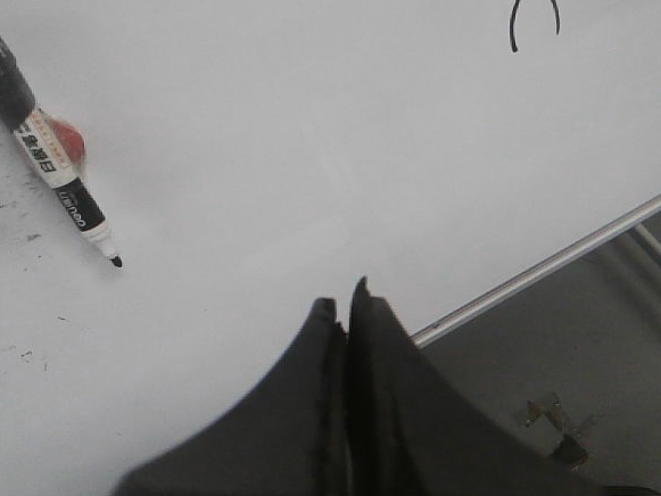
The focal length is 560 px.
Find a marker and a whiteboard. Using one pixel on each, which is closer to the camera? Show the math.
Marker: at (9, 93), depth ≈ 26.3 cm
Whiteboard: at (303, 129), depth ≈ 35.2 cm
Compare the depths: 26.3 < 35.2
Closer to the camera: marker
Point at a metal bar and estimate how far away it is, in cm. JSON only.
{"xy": [598, 237], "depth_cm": 50.5}
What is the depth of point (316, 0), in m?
0.323
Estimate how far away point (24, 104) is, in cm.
26.9
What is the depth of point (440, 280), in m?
0.454
